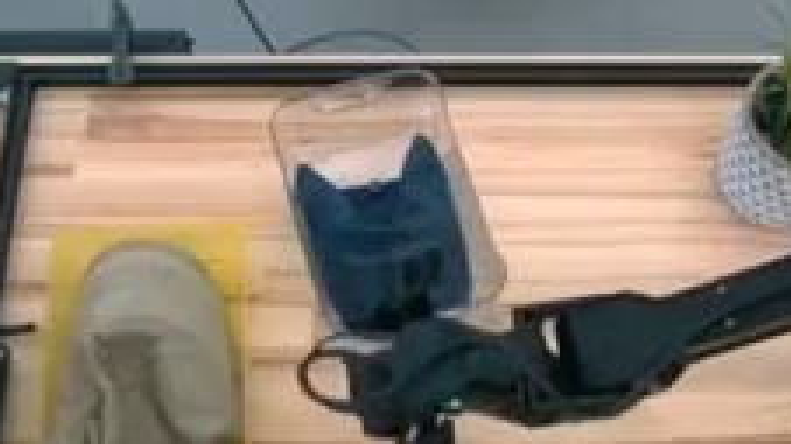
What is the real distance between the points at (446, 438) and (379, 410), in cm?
10.0
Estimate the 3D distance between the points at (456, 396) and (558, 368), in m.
0.099
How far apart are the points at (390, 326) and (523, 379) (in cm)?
14.6
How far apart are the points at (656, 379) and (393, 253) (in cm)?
21.4
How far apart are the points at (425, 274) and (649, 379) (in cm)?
19.4
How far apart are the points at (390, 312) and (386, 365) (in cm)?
6.6
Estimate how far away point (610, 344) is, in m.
0.737
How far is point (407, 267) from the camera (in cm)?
82.8
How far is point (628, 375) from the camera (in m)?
0.725
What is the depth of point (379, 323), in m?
0.858
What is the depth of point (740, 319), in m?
0.703
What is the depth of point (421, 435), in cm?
86.1
